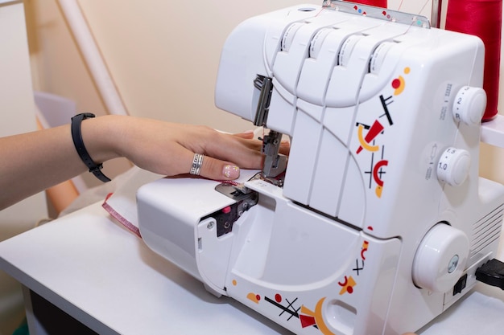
Work out how far the large white knob @ (440, 258) is from the camera's viewpoint. Report lengths in inches.
31.9 in.
Give the range difference of the black watch @ (83, 149) relative to the spot at (277, 51). Report lengths in inches.
5.2 in.
Say the depth of the spot at (316, 120). Report lengths in inches.
31.8 in.
what's the real distance the large white knob @ (440, 258) to the black watch @ (83, 149)
Report lengths in inches.
14.3 in.
Distance of the spot at (299, 247) from the lens in inches?
32.9 in.
From the camera, how far is the spot at (309, 213) in inches?
32.5 in.
